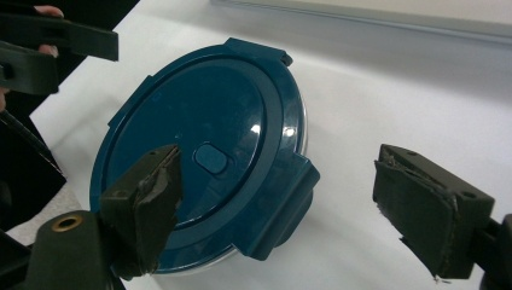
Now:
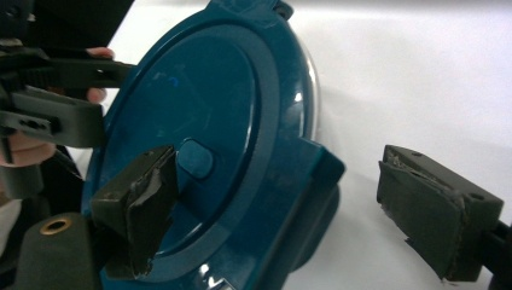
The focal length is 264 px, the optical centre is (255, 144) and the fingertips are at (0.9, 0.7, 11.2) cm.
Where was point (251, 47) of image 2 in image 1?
[260, 82]
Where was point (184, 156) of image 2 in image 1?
[200, 155]
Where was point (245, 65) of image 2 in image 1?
[255, 94]
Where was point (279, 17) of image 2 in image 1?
[282, 63]
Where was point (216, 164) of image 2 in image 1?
[229, 164]
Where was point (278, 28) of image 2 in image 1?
[282, 71]
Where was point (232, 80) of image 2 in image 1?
[245, 105]
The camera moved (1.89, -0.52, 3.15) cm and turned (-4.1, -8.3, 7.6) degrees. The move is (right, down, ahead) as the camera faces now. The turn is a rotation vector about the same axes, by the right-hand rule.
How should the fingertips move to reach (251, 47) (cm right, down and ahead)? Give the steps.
Same point in image 1: (260, 82)
Lens distortion: small
Corrected for the turn = (260, 82) rotated by (4.1, 8.3, -7.6) degrees = (289, 58)
Disparity in x = 289 − 251 = 38 px
Pixels from centre = 289 − 255 = 34 px
Depth = (focal length × move right − pixels from centre × move ahead) ÷ disparity = (264 × 1.89 − 34 × 3.15) ÷ 38 = (498.96 − 107.1) ÷ 38 = 391.86 ÷ 38 = 10.3 cm
Right of the camera = (x − centre x) × depth ÷ focal length = (251 − 255) × 10.3 ÷ 264 = -0.2 cm
Down from the camera = (y − centre y) × depth ÷ focal length = (47 − 144) × 10.3 ÷ 264 = -3.8 cm
From the fingertips = (right, down, depth) − fingertips = (-0.2, -3.8, 10.3) − (0.9, 0.7, 11.2) = (-1.1, -4.5, -0.9) cm
Between the fingers? no
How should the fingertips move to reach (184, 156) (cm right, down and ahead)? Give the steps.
Same point in image 1: (200, 155)
Lens distortion: small
Corrected for the turn = (200, 155) rotated by (4.1, 8.3, -7.6) degrees = (240, 141)
Disparity in x = 240 − 184 = 56 px
Pixels from centre = 240 − 255 = -15 px
Depth = (focal length × move right − pixels from centre × move ahead) ÷ disparity = (264 × 1.89 − (-15) × 3.15) ÷ 56 = (498.96 − (-47.25)) ÷ 56 = 546.21 ÷ 56 = 9.8 cm
Right of the camera = (x − centre x) × depth ÷ focal length = (184 − 255) × 9.8 ÷ 264 = -2.6 cm
Down from the camera = (y − centre y) × depth ÷ focal length = (156 − 144) × 9.8 ÷ 264 = 0.4 cm
From the fingertips = (right, down, depth) − fingertips = (-2.6, 0.4, 9.8) − (0.9, 0.7, 11.2) = (-3.5, -0.3, -1.4) cm
Between the fingers? maybe
